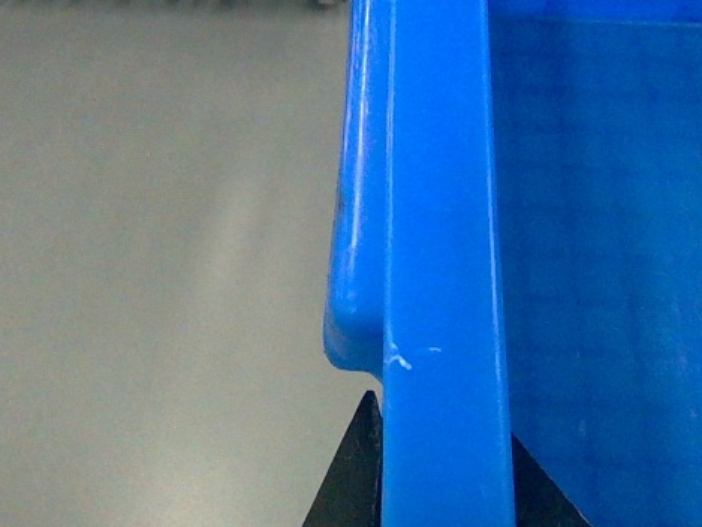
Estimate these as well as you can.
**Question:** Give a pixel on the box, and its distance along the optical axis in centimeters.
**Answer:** 445,273, 7.2 centimetres

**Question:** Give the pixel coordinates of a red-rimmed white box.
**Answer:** I can't see the red-rimmed white box here.

